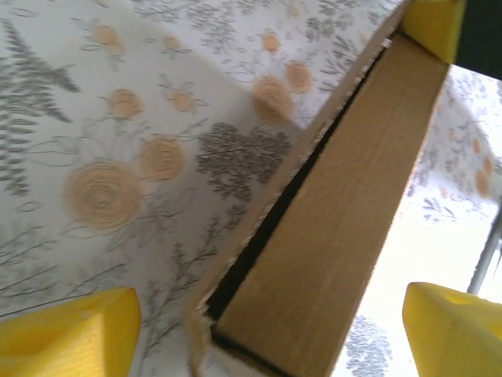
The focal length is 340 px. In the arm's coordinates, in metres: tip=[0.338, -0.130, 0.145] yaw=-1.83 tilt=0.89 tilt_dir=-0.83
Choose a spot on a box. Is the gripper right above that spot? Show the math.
Box: pixel (289, 278)
Going straight down, the gripper lands at: (227, 296)
Error right in the picture ≈ 0.022 m
Error up in the picture ≈ 0.006 m
Picture right, in the arm's axes = (cos(yaw), sin(yaw)) = (cos(-1.83), sin(-1.83)) = (-0.256, -0.967)
Picture up, in the arm's axes = (-sin(yaw), cos(yaw)) = (0.967, -0.256)
Move = error right × picture right + error up × picture up = 0.022 × (-0.256, -0.967) + 0.006 × (0.967, -0.256) = (0.000, -0.023) m
New position = tip + move = (0.338, -0.130) + (0.000, -0.023) = (0.338, -0.153) m
Length of the move = √(0.000² + (-0.023)²) = 0.023 m
Lined up (within 0.02 m)? 0.023 ≥ 0.02, so no
